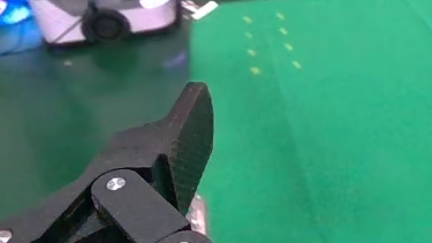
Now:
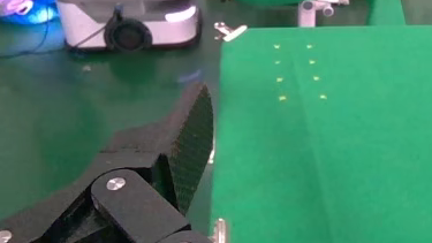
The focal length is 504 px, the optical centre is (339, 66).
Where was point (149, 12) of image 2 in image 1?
[124, 0]
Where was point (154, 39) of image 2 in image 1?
[133, 27]
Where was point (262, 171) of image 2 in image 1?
[238, 145]
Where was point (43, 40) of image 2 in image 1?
[20, 40]
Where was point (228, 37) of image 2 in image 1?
[197, 14]
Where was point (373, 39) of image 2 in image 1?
[344, 2]
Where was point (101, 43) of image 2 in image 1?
[80, 36]
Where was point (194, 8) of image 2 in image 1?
out of view
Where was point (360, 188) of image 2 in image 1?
[338, 152]
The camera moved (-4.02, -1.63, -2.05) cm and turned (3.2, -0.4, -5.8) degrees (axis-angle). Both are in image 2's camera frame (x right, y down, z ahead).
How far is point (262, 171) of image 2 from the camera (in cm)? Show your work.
In image 1: (238, 145)
Lens distortion: small
Without the rotation = (238, 145) rotated by (-3.2, 0.4, 5.8) degrees = (232, 163)
Disparity in x = 232 - 262 = -30 px
Pixels from centre = 232 - 339 = -107 px
Depth = (focal length * move right - pixels from centre * move ahead) / disparity = (504 * (-4.02) - (-107) * (-2.05)) / (-30) = (-2026.08 - 219.35) / (-30) = -2245.43 / (-30) = 74.8 cm
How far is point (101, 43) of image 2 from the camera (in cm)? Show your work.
In image 1: (80, 36)
Lens distortion: small
Without the rotation = (80, 36) rotated by (-3.2, 0.4, 5.8) degrees = (88, 39)
Disparity in x = 88 - 101 = -13 px
Pixels from centre = 88 - 339 = -251 px
Depth = (focal length * move right - pixels from centre * move ahead) / disparity = (504 * (-4.02) - (-251) * (-2.05)) / (-13) = (-2026.08 - 514.55) / (-13) = -2540.63 / (-13) = 195.4 cm
